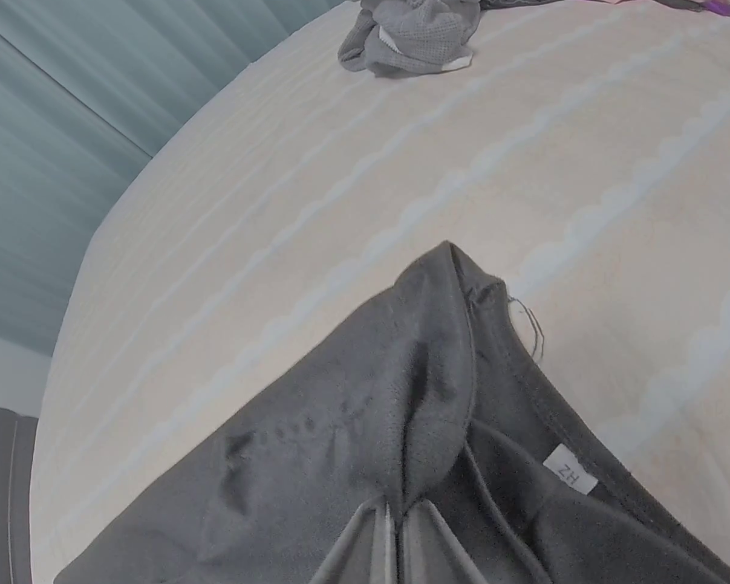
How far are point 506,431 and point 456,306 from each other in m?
0.055

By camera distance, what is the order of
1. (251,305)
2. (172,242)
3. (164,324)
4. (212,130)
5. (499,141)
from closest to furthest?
(499,141) → (251,305) → (164,324) → (172,242) → (212,130)

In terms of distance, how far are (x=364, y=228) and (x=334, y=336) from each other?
0.246ft

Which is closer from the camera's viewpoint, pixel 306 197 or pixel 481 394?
pixel 481 394

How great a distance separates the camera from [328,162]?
0.863 ft

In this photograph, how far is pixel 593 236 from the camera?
125 millimetres

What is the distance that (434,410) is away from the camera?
0.364 feet

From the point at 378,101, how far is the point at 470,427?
0.291 metres

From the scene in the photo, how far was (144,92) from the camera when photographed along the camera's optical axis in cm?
104.5

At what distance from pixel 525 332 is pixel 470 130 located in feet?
0.487

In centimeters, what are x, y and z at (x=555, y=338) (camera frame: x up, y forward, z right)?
(-1.7, 11.3, 7.7)

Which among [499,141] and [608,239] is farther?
[499,141]

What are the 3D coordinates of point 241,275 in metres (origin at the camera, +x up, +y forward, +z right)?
(0.015, 0.246, -0.099)

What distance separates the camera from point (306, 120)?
1.119 feet

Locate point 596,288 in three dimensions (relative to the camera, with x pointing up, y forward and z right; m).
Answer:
(0.004, 0.114, 0.097)

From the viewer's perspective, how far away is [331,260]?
0.199 m

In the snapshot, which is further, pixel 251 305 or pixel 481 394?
pixel 251 305

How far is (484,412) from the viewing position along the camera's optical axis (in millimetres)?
105

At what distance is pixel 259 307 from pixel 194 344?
0.078m

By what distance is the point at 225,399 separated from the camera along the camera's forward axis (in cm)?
19.0

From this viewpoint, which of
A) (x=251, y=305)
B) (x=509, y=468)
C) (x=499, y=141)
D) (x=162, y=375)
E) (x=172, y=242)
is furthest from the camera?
(x=172, y=242)

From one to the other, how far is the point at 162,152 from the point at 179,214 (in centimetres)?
77.2

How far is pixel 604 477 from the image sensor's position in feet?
0.255
